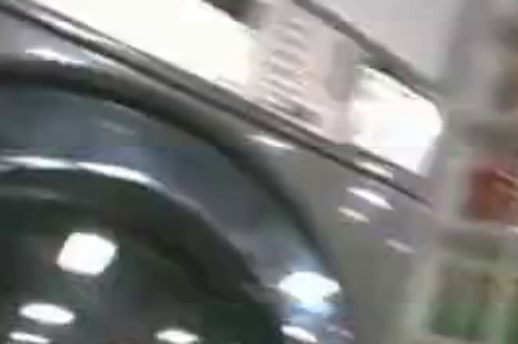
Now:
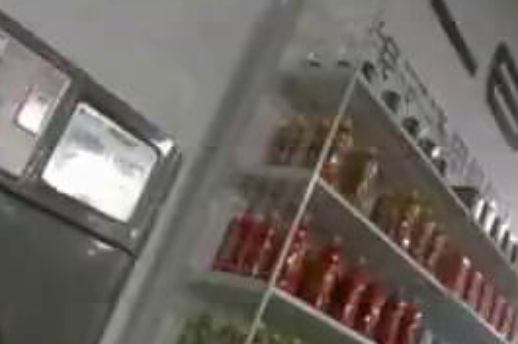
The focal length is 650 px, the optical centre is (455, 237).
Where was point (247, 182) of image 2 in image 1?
[477, 130]
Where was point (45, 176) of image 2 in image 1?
[357, 141]
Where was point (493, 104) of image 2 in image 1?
out of view
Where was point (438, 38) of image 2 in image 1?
out of view
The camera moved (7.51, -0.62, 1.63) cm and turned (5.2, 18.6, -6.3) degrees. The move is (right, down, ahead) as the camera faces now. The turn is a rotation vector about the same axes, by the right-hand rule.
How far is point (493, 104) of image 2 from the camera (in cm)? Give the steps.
Same point in image 1: out of view, so can't triangulate
Depth ≈ 354.9 cm
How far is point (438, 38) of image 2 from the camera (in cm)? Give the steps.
Same point in image 1: out of view, so can't triangulate
Depth ≈ 295.2 cm
